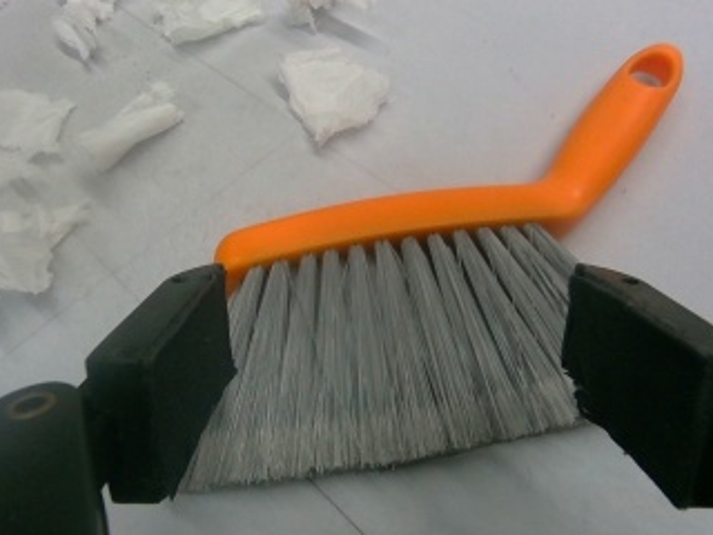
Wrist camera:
Q1. In this picture, how far from the camera is the spot at pixel column 662, row 397?
[A] 3 inches
[B] 1 inch
A1. [A] 3 inches

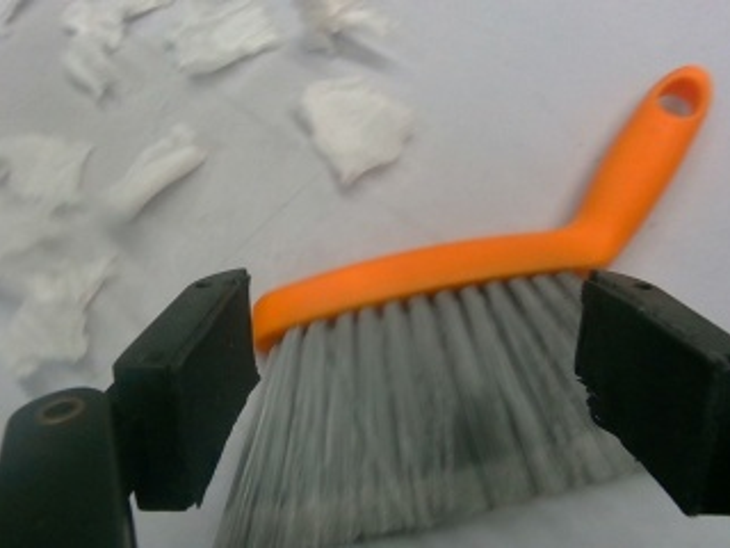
Q2. In this picture, how far from the camera is the spot at pixel column 363, row 254?
[A] 17 inches
[B] 5 inches
[C] 7 inches
[D] 11 inches
A2. [C] 7 inches

